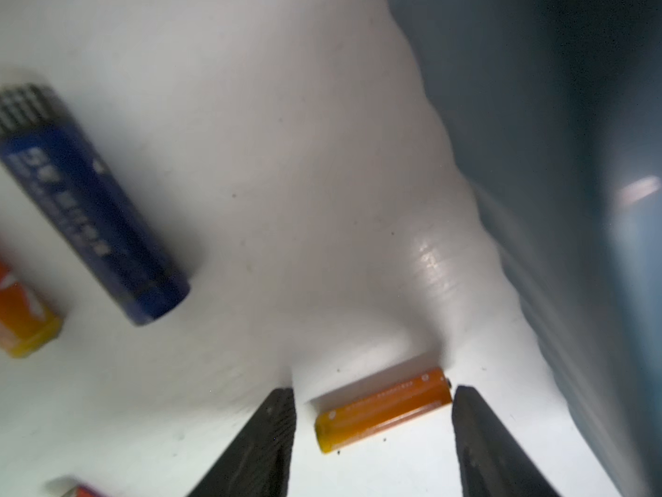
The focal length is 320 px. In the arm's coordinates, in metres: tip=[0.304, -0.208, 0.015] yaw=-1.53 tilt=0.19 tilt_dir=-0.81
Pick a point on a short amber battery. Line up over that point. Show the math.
Short amber battery: pixel (383, 403)
Spot straight below the gripper: (375, 383)
Gap right in the image ≈ 0.002 m
Gap up in the image ≈ -0.004 m
Image right, in the arm's axes = (cos(yaw), sin(yaw)) = (cos(-1.53), sin(-1.53)) = (0.041, -0.999)
Image up, in the arm's axes = (-sin(yaw), cos(yaw)) = (0.999, 0.041)
Move = gap right * image right + gap up * image up = 0.002 * (0.041, -0.999) + (-0.004) * (0.999, 0.041) = (-0.004, -0.002) m
Target = tip + move = (0.304, -0.208) + (-0.004, -0.002) = (0.300, -0.210) m
Distance to move = sqrt((-0.004)^2 + (-0.002)^2) = 0.004 m
Already lined up (within 0.02 m)? 0.004 < 0.02, so yes
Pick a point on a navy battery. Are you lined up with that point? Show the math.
Navy battery: pixel (78, 204)
Spot straight below the gripper: (375, 383)
Gap right in the image ≈ -0.058 m
Gap up in the image ≈ 0.063 m
Image right, in the arm's axes = (cos(yaw), sin(yaw)) = (cos(-1.53), sin(-1.53)) = (0.041, -0.999)
Image up, in the arm's axes = (-sin(yaw), cos(yaw)) = (0.999, 0.041)
Move = gap right * image right + gap up * image up = -0.058 * (0.041, -0.999) + 0.063 * (0.999, 0.041) = (0.061, 0.061) m
Target = tip + move = (0.304, -0.208) + (0.061, 0.061) = (0.365, -0.147) m
Distance to move = sqrt(0.061^2 + 0.061^2) = 0.086 m
Lined up (within 0.02 m)? 0.086 >= 0.02, so no
